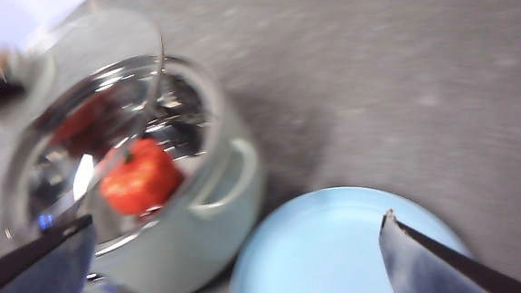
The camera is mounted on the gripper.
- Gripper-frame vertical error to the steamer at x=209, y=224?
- down: 0.111 m
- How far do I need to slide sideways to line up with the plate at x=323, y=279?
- right: 0.076 m
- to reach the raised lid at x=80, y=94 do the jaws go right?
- no
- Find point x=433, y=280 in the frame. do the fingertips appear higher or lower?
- higher
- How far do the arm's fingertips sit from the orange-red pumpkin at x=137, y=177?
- 0.265 m
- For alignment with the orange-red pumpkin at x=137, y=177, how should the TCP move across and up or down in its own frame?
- left: 0.095 m, down: 0.092 m
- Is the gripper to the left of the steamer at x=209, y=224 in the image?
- no
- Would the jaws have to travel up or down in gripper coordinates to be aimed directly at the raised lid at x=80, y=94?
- down
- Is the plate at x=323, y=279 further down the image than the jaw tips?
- yes
